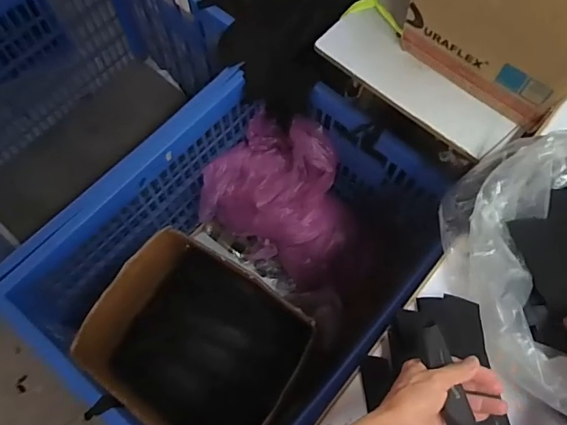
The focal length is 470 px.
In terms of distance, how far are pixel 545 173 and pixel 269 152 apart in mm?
767

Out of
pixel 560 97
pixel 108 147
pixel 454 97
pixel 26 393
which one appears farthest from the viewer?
pixel 108 147

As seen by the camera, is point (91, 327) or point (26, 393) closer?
point (91, 327)

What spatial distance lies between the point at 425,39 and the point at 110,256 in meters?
0.81

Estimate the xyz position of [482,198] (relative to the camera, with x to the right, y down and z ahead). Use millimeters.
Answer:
(274, -18, 645)

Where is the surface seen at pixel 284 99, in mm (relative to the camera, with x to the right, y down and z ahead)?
(3, -277, 1184)

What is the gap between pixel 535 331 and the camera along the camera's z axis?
1.936ft

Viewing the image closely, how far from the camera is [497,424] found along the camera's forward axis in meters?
0.56

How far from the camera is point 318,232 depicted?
121.2 cm

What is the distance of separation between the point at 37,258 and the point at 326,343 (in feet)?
2.16

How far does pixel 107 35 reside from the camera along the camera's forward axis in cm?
153.4

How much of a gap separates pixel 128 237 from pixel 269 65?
1.811ft

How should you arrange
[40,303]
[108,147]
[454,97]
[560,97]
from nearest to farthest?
[560,97] < [454,97] < [40,303] < [108,147]

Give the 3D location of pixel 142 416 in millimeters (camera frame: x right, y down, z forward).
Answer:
(-262, 381, 852)

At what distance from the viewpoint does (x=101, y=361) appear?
88.3cm

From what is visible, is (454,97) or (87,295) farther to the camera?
(87,295)

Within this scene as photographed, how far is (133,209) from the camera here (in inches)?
42.62

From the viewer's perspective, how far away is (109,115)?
1666 millimetres

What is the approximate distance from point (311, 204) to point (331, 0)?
1.656 ft

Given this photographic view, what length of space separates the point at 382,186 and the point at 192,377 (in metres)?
0.66

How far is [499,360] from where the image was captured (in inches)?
22.67

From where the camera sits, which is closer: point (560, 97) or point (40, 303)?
point (560, 97)

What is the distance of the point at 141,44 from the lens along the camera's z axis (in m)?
1.59
